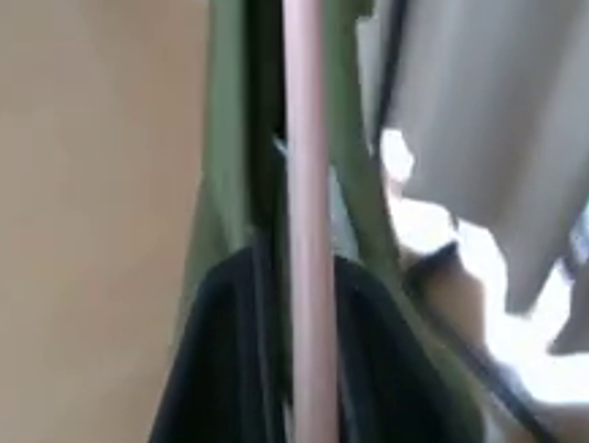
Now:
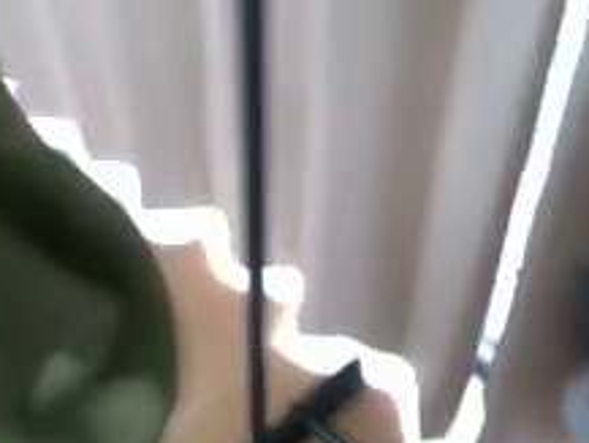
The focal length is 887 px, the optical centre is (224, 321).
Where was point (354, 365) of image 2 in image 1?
[451, 247]
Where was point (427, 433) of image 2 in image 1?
[512, 309]
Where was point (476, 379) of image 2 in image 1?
[563, 269]
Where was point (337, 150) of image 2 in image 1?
[469, 30]
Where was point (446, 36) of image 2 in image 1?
out of view
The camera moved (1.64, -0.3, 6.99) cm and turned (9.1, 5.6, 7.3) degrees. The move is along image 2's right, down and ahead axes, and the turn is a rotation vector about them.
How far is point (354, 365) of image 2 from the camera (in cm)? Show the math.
In image 1: (451, 247)
Lens distortion: small
Corrected for the turn = (451, 247) rotated by (-9.1, -5.6, -7.3) degrees = (358, 366)
Parallax in x = 358 - 354 = 4 px, too small to triangulate
Estimated depth ≈ 125.8 cm
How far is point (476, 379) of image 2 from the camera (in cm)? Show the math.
In image 1: (563, 269)
Lens distortion: small
Corrected for the turn = (563, 269) rotated by (-9.1, -5.6, -7.3) degrees = (467, 373)
Parallax in x = 467 - 476 = -9 px, too small to triangulate
Estimated depth ≈ 102.2 cm
